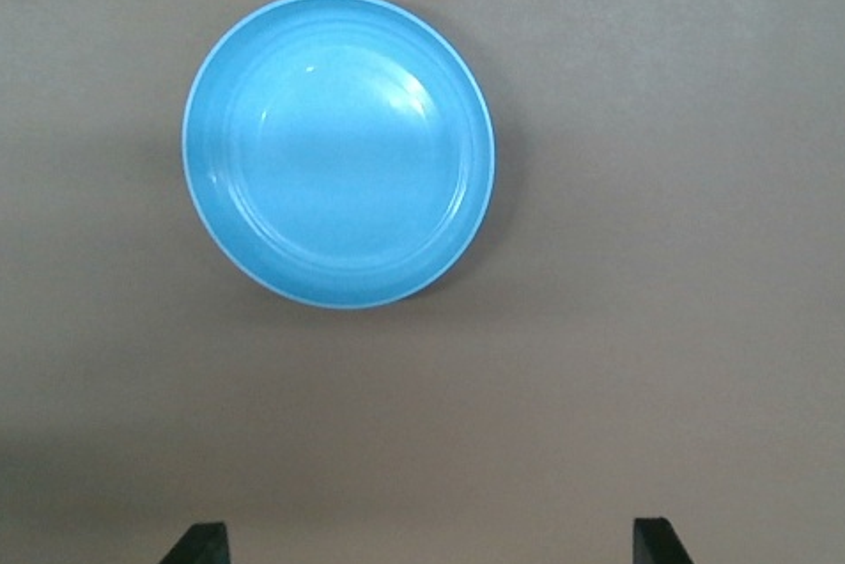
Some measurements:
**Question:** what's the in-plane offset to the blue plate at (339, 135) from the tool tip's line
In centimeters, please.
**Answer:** 7.7 left and 11.9 up

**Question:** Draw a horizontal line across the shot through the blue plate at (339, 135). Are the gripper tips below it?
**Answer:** yes

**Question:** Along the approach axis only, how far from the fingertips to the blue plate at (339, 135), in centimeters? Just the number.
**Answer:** 29.8

